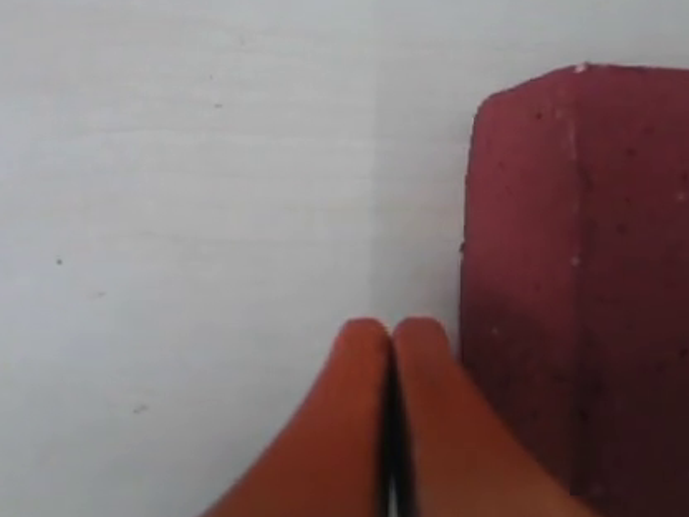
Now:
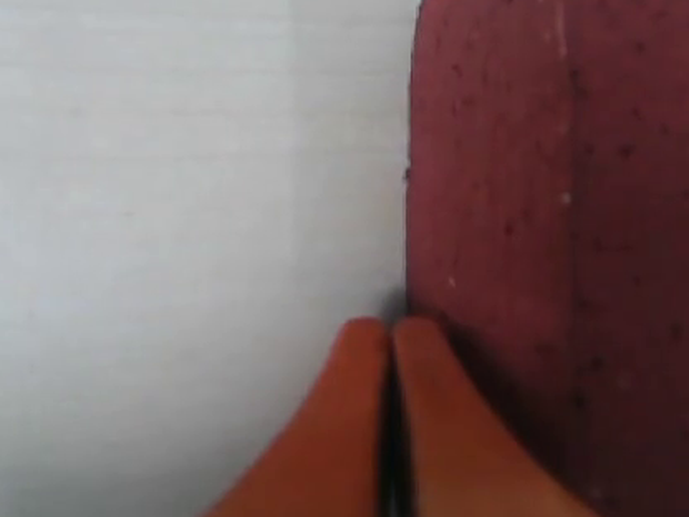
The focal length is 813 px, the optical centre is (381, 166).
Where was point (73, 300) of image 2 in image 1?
[207, 348]
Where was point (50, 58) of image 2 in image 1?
[200, 165]
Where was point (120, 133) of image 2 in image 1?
[247, 221]
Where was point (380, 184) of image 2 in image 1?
[443, 266]
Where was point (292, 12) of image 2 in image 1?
[377, 131]
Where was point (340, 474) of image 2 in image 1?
on the gripper
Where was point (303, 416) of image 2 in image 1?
on the gripper
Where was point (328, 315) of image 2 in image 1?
hidden
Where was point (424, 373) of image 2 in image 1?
on the gripper
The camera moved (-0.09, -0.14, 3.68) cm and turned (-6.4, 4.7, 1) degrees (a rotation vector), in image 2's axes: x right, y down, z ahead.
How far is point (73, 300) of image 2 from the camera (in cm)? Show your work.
Same point in image 1: (207, 348)
Lens distortion: small
With the camera's turn undone = (207, 348) rotated by (6.4, -4.7, -1) degrees = (142, 261)
Parallax in x = 142 - 73 = 69 px
Pixels from centre = 142 - 381 = -239 px
Depth = (focal length * move right - pixels from centre * move ahead) / parallax = (813 * (-0.09) - (-239) * 3.68) / 69 = (-73.17 - (-879.52)) / 69 = 806.35 / 69 = 11.7 cm
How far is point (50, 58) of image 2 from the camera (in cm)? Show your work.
Same point in image 1: (200, 165)
Lens distortion: small
With the camera's turn undone = (200, 165) rotated by (6.4, -4.7, -1) degrees = (126, 77)
Parallax in x = 126 - 50 = 76 px
Pixels from centre = 126 - 381 = -255 px
Depth = (focal length * move right - pixels from centre * move ahead) / parallax = (813 * (-0.09) - (-255) * 3.68) / 76 = (-73.17 - (-938.4)) / 76 = 865.23 / 76 = 11.4 cm
